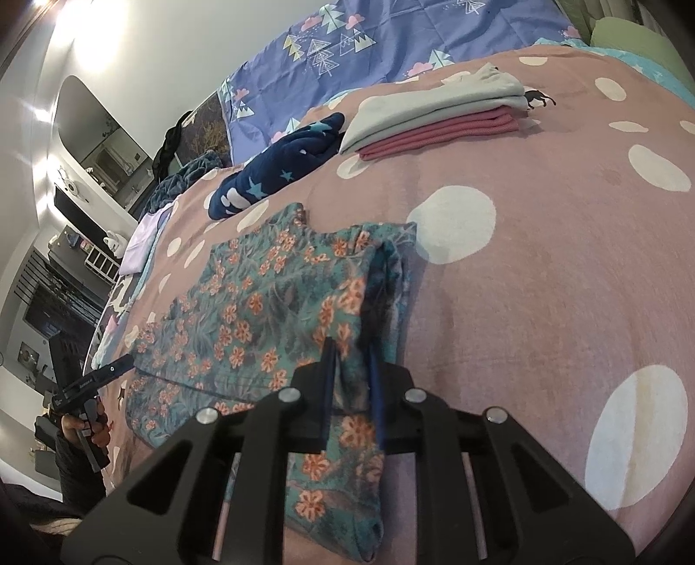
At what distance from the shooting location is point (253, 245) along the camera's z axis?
1.032 ft

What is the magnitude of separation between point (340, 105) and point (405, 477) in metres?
0.708

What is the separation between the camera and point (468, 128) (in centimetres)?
21.7

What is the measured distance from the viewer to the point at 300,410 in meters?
0.074

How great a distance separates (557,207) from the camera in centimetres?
12.6

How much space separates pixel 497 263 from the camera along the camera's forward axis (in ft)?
0.443

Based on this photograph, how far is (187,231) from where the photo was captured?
71.2cm

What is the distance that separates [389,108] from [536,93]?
0.282 metres

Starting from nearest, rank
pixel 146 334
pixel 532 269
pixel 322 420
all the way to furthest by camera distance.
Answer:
pixel 322 420 < pixel 532 269 < pixel 146 334

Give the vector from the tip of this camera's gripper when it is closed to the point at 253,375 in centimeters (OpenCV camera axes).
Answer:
(-7.3, 3.9, 5.4)

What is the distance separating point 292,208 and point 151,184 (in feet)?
11.235

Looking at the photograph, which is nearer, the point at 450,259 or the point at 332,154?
the point at 450,259

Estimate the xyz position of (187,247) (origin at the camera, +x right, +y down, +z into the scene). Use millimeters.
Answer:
(-451, -80, 647)

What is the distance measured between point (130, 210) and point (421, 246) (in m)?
3.473

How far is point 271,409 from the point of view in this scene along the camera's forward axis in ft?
0.231

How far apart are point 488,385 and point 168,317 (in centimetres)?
43.6

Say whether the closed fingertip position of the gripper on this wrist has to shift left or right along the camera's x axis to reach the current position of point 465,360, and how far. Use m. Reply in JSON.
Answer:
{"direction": "right", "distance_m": 0.057}

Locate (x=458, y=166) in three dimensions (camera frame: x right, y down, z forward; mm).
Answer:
(94, -94, 201)

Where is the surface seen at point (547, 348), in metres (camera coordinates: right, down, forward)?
(0.092, 0.034, 0.094)

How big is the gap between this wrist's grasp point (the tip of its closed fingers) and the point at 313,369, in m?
0.036

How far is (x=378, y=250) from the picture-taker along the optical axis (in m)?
0.161

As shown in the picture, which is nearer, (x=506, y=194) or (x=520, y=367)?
(x=520, y=367)

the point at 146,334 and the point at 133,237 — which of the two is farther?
the point at 133,237

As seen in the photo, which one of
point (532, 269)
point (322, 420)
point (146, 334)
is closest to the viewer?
point (322, 420)

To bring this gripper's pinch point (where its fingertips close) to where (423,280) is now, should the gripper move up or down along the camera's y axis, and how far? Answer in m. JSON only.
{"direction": "up", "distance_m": 0.034}

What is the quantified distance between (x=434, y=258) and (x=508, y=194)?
0.073 meters

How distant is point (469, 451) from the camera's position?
0.202 feet
